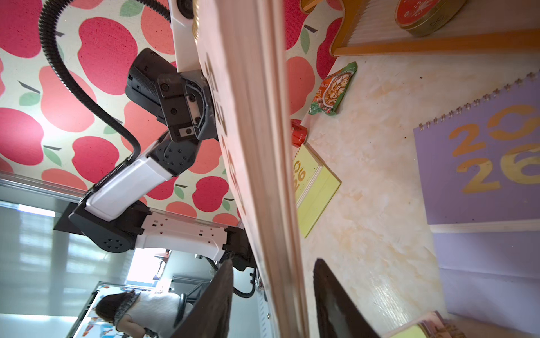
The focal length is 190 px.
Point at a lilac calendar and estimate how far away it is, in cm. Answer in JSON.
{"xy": [479, 146], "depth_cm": 21.8}
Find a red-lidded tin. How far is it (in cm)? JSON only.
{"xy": [420, 15], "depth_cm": 30.1}
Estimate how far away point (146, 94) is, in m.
0.230
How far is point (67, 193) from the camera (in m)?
0.688
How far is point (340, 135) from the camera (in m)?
0.453
